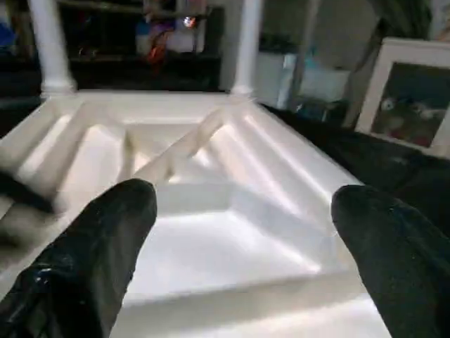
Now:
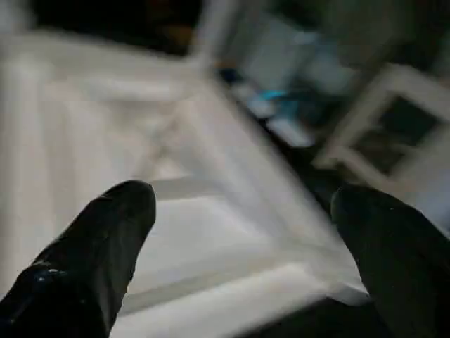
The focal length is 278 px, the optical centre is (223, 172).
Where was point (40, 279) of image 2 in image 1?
on the gripper
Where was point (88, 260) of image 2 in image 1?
on the gripper
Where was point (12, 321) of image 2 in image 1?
on the gripper
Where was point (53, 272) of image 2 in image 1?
on the gripper
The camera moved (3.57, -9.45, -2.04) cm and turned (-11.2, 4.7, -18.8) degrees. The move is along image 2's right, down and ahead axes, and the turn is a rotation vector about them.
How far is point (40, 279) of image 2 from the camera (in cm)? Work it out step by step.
In image 1: it moves with the camera, so can't triangulate
Estimated depth ≈ 5.3 cm
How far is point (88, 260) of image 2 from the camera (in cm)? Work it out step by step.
In image 1: it moves with the camera, so can't triangulate
Estimated depth ≈ 6.0 cm
